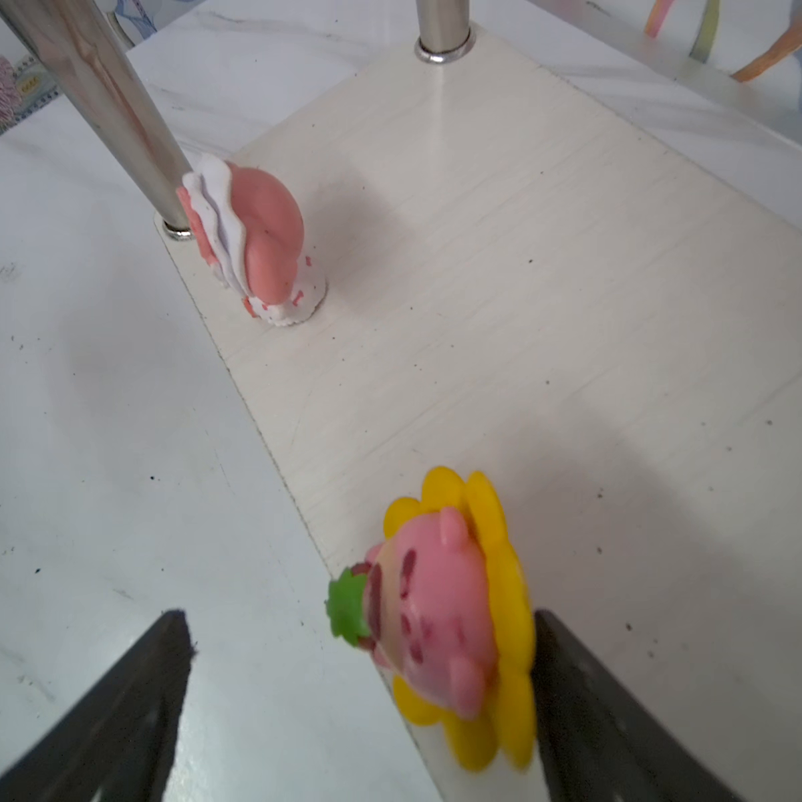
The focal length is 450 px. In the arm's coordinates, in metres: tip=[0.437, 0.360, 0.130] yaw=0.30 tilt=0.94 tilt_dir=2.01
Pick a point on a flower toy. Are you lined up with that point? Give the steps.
Flower toy: pixel (450, 610)
Spot straight below the gripper: (363, 639)
Error right in the picture ≈ 0.019 m
Error up in the picture ≈ 0.005 m
Picture right, in the arm's axes = (cos(yaw), sin(yaw)) = (cos(0.30), sin(0.30)) = (0.955, 0.296)
Picture up, in the arm's axes = (-sin(yaw), cos(yaw)) = (-0.296, 0.955)
Move = error right × picture right + error up × picture up = 0.019 × (0.955, 0.296) + 0.005 × (-0.296, 0.955) = (0.017, 0.010) m
Goal = tip + move = (0.437, 0.360) + (0.017, 0.010) = (0.454, 0.370) m
Distance to move = √(0.017² + 0.010²) = 0.01972 m
Lined up (within 0.02 m)? 0.01972 < 0.02, so yes
